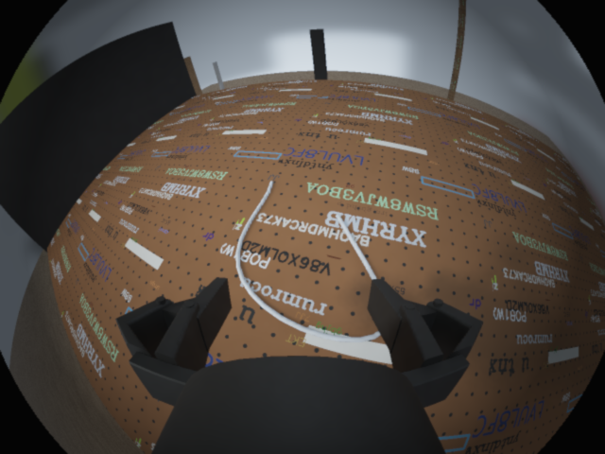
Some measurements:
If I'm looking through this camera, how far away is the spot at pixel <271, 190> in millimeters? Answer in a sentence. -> The spot at pixel <271, 190> sits 269 millimeters from the camera.
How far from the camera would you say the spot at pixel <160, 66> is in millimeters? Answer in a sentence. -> The spot at pixel <160, 66> has a depth from the camera of 563 millimeters.
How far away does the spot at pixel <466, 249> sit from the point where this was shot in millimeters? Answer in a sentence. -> In this image, the depth of the spot at pixel <466, 249> is roughly 181 millimeters.
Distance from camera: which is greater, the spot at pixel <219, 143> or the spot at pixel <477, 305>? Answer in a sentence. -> When the spot at pixel <219, 143> and the spot at pixel <477, 305> are compared by camera distance, the farther is the spot at pixel <219, 143>.
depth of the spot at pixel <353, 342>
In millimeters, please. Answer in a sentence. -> From the viewpoint of this photo, the spot at pixel <353, 342> is 148 millimeters away.
